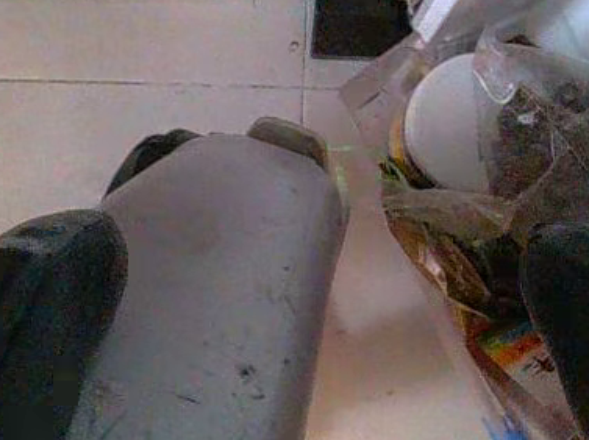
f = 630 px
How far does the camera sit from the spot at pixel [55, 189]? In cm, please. Its depth is about 57.1cm.
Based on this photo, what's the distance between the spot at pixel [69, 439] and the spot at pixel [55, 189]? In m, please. Roughly 0.519m.
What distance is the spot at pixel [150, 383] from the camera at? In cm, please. Its depth is about 10.1cm.
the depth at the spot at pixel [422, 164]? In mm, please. Approximately 335mm.
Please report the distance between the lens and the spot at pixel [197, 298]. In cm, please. 11.9cm from the camera.
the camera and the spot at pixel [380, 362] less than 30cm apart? No.
